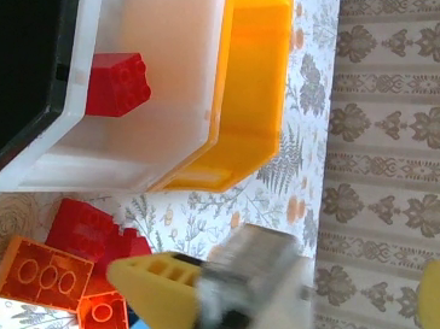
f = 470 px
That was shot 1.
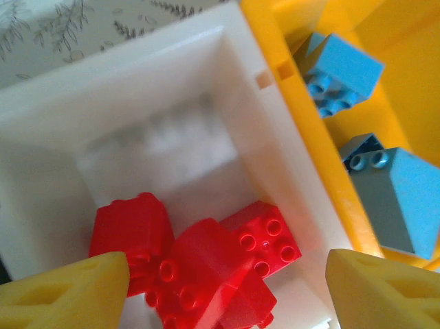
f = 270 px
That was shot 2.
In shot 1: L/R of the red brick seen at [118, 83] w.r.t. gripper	Left.
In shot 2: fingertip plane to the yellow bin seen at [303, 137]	3.4cm.
